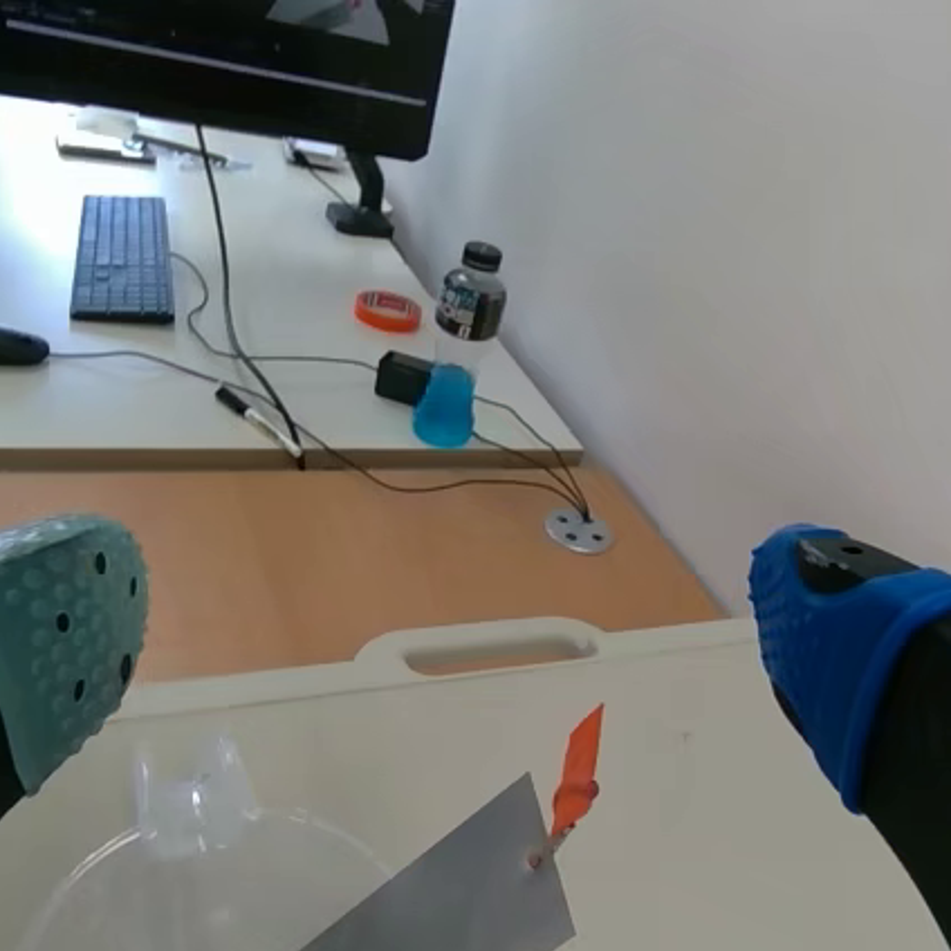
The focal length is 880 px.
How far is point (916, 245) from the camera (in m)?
0.67
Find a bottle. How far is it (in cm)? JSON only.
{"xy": [454, 339], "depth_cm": 91.1}
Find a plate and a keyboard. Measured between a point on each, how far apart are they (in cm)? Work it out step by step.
Plate: pixel (169, 943), depth ≈ 27.6 cm
Keyboard: pixel (124, 254), depth ≈ 112.7 cm
Gap across the image ≈ 64.0 cm
Depth gap = 112.7 - 27.6 = 85.1 cm
Distance = √(gap across the image² + depth gap²) = √(64.0² + 85.1²) = 106.5 cm
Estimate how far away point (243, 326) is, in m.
1.08
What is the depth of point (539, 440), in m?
1.04
